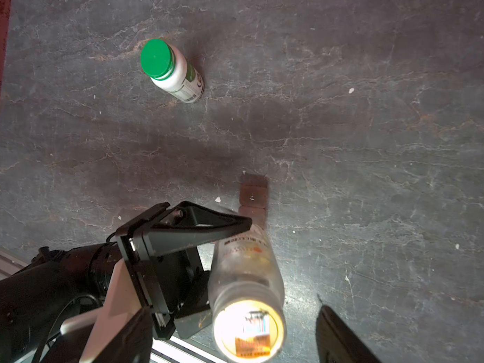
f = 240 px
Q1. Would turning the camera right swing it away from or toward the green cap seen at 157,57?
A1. away from

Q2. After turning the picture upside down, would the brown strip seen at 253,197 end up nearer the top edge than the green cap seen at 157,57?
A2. yes

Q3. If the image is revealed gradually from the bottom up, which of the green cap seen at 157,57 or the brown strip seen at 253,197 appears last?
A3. the green cap

